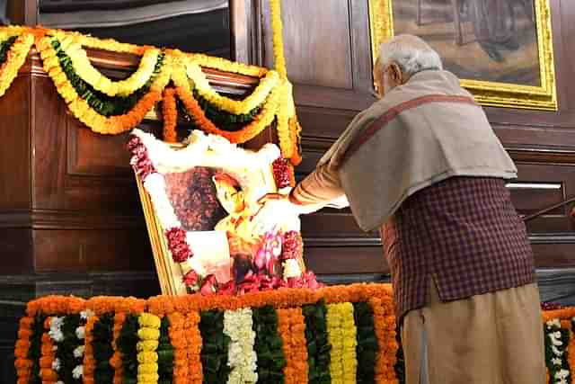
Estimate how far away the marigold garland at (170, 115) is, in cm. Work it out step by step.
Edges: (169, 87), (170, 142)
Physical size ≈ 22.6 cm
Apparent size = √((170 - 169)² + (142 - 87)²) = 55 px
Focal length ≈ 820 px
Depth = focal length · physical size / apparent size = 820 · 22.6 / 55 = 336.9 cm
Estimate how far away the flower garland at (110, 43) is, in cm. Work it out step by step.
Edges: (56, 35), (143, 51)
Physical size ≈ 35.5 cm
Apparent size = √((143 - 56)² + (51 - 35)²) = 88 px
Depth = focal length · physical size / apparent size = 820 · 35.5 / 88 = 330.8 cm
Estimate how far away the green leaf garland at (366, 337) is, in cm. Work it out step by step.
Edges: (364, 301), (367, 383)
Physical size ≈ 27.8 cm
Apparent size = √((367 - 364)² + (383 - 301)²) = 82 px
Depth = focal length · physical size / apparent size = 820 · 27.8 / 82 = 278.0 cm
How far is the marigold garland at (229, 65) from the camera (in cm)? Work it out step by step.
Edges: (189, 56), (267, 71)
Physical size ≈ 35.2 cm
Apparent size = √((267 - 189)² + (71 - 56)²) = 79 px
Depth = focal length · physical size / apparent size = 820 · 35.2 / 79 = 365.4 cm
